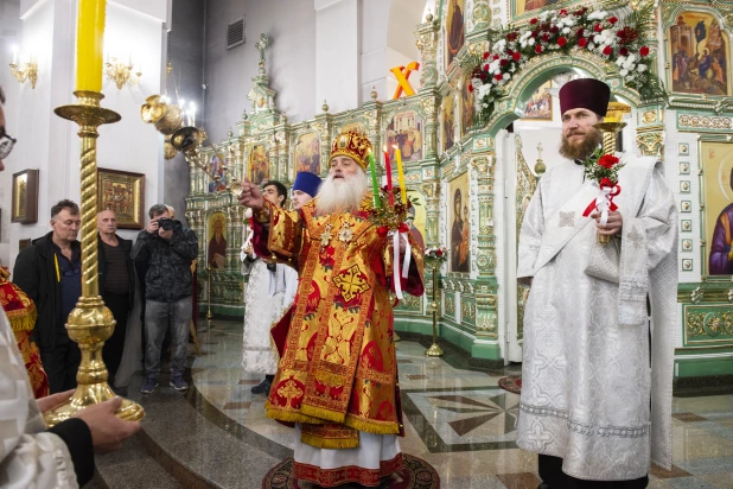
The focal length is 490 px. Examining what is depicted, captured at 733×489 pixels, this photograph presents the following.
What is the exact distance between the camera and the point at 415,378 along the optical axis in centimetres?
619

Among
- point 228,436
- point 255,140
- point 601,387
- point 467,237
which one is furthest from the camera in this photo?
point 255,140

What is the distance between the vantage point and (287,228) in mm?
3023

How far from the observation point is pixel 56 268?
13.5 ft

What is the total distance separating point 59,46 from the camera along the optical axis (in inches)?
254

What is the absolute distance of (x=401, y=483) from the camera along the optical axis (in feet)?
9.75

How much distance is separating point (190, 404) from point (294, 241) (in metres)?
2.59

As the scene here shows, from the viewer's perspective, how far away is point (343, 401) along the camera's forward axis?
2.70m

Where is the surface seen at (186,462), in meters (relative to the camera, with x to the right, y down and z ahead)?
(-1.21, 1.47, 3.33)

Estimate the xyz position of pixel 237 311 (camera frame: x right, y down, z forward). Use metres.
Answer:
(-3.35, 1.74, 12.83)

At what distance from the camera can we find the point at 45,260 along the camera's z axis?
13.4 ft

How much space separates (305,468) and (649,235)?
2.19 meters

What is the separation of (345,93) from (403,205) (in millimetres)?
9020

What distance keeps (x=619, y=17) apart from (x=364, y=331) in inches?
217

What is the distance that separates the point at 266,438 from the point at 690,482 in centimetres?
289

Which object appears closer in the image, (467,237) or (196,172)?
(467,237)

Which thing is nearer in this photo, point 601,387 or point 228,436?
point 601,387

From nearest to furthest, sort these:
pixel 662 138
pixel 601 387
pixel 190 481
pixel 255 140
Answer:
pixel 601 387 → pixel 190 481 → pixel 662 138 → pixel 255 140

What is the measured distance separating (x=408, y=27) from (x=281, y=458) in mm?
10250

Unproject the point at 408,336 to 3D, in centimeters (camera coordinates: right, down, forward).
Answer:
(82, 180, 964)

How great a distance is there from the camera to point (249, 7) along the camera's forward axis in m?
14.3

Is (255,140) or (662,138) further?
(255,140)

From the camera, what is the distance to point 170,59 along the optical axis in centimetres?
1473
